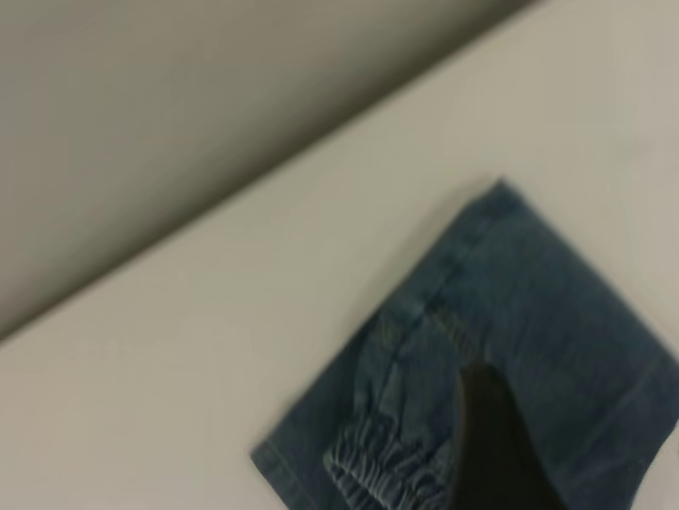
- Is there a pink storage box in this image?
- No.
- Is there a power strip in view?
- No.
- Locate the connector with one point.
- I don't see a connector.
